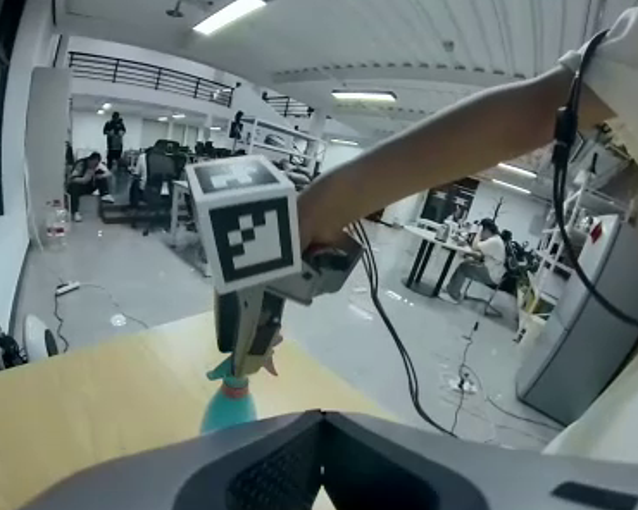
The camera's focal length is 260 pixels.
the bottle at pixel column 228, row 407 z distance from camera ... 242 millimetres
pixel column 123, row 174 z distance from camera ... 3244 millimetres
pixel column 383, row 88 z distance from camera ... 3682 millimetres
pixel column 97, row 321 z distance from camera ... 1379 millimetres
